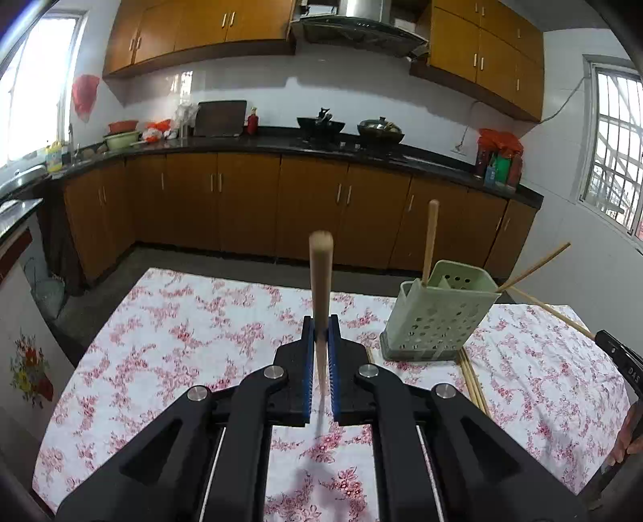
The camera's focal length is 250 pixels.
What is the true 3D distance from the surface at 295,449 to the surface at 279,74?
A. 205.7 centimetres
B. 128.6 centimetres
A.
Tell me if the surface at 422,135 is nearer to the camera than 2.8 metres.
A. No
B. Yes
B.
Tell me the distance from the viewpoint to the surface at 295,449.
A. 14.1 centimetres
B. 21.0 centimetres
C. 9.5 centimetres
B.
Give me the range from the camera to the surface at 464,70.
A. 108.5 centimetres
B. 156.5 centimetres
A.
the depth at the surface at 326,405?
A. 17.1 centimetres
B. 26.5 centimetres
B.
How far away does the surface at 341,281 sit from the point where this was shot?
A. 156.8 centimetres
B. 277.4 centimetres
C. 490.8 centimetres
A.
